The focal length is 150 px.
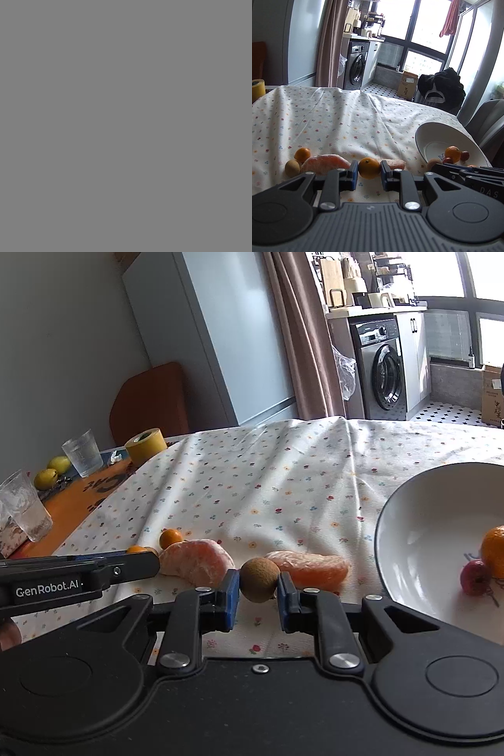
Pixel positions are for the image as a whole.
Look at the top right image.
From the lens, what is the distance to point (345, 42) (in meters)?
1.34

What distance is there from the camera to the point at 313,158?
0.690 ft

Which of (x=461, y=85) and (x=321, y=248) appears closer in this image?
(x=321, y=248)

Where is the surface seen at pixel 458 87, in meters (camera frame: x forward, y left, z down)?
(1.076, -0.700, -0.337)

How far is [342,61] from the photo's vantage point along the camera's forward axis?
1336mm

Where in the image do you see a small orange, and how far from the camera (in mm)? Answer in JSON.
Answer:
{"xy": [302, 153], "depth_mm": 212}

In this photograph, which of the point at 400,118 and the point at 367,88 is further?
the point at 367,88

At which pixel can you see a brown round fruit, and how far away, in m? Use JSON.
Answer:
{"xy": [292, 168], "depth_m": 0.182}

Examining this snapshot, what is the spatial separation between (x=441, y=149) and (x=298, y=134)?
1.092 ft

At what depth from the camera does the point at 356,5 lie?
1.96m

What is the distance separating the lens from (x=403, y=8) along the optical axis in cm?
203.3

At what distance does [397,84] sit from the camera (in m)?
2.68

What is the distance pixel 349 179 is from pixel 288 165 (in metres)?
0.14

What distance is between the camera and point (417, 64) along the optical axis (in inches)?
100.91

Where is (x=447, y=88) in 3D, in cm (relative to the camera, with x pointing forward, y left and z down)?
(109.1, -59.3, -31.7)

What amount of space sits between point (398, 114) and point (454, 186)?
373 mm

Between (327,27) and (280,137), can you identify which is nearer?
(280,137)

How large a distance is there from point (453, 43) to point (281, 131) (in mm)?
2809

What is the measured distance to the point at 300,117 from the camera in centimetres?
31.1
